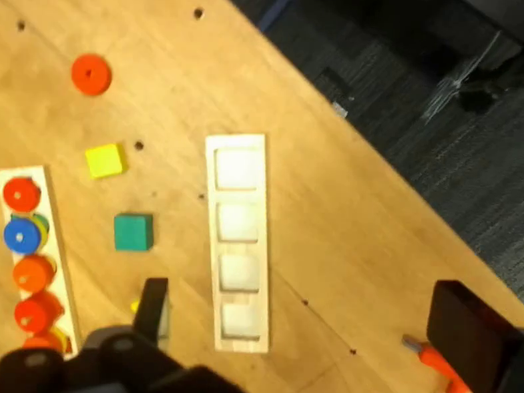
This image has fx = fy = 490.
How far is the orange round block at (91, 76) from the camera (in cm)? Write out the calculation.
Actual size ≈ 3.6 cm
Edge pixels: (91, 54), (91, 95)
Size in pixels = 95 - 54 = 41 px
Depth = focal length * actual size / size in pixels = 490 * 3.6 / 41 = 43.0 cm
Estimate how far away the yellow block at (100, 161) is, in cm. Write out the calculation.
Actual size ≈ 3.6 cm
Edge pixels: (88, 164), (123, 156)
Size in pixels = sqrt((123 - 88)^2 + (164 - 156)^2) = 36 px
Depth = focal length * actual size / size in pixels = 490 * 3.6 / 36 = 49.0 cm
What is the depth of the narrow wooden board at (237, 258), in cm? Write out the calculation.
Actual size ≈ 20.9 cm
Edge pixels: (235, 135), (240, 351)
Size in pixels = sqrt((240 - 235)^2 + (351 - 135)^2) = 216 px
Depth = focal length * actual size / size in pixels = 490 * 20.9 / 216 = 47.4 cm
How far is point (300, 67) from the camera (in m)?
1.31
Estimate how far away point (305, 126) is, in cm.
43.8
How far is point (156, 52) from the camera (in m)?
0.45
